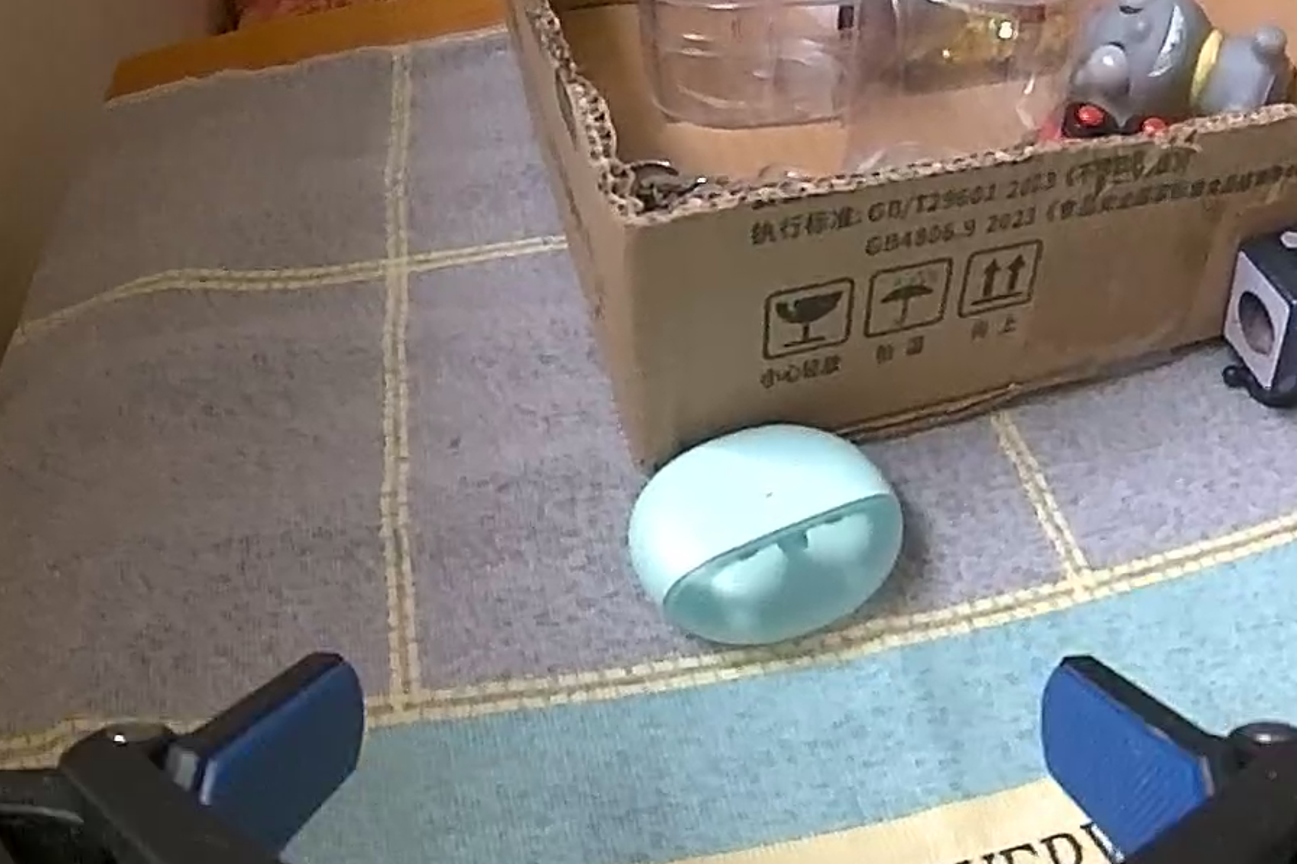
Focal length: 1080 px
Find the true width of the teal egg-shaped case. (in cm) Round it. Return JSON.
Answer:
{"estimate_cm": 6}
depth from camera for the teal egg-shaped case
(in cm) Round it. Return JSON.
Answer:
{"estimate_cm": 22}
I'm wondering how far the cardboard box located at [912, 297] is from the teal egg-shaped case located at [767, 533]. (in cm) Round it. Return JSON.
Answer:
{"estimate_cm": 6}
